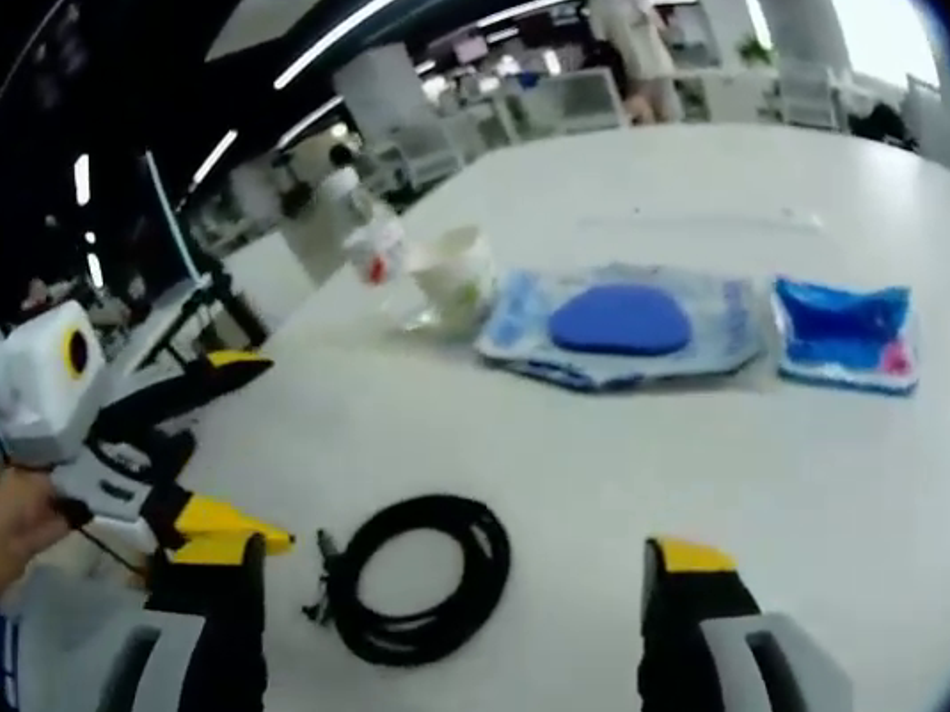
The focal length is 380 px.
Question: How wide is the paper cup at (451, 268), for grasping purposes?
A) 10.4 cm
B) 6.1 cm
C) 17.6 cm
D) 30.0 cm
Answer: B

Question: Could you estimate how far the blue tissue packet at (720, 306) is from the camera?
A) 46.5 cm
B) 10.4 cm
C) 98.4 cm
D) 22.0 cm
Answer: D

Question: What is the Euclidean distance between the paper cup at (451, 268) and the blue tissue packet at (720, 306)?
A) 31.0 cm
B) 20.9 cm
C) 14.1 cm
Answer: B

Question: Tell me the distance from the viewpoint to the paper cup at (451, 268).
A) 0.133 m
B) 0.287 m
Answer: B

